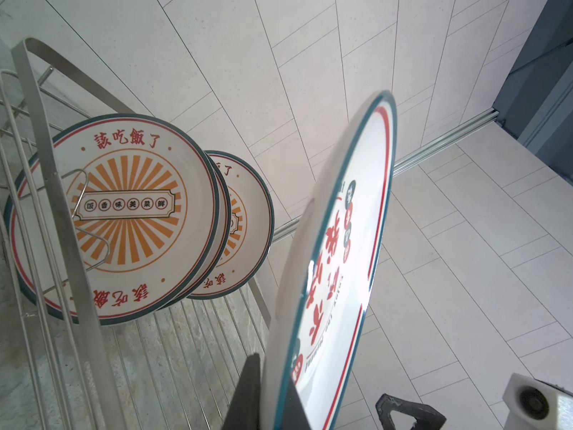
Which one is less deep in the scene, the surface at column 495, row 346 or the surface at column 393, row 399?

surface at column 393, row 399

Tell me how far into the scene the surface at column 524, row 243 sits, measured from the camera. Report lengths in inches. A rough figure will do. Leave out the unit.

29

From the surface at column 393, row 399, how far is the surface at column 524, row 243? Report lengths in inches. A rough figure will do. Leave out the unit.

30

Depth estimate for the surface at column 11, row 402, please. Report lengths in inches. A rough figure will do. Leave out the unit.

6

Determine whether the surface at column 134, row 84 is positioned farther from the camera than the surface at column 473, row 245. Yes or no?

No.

distance camera the surface at column 264, row 27
Report lengths in inches. A rough figure will do. Leave out the unit.

17

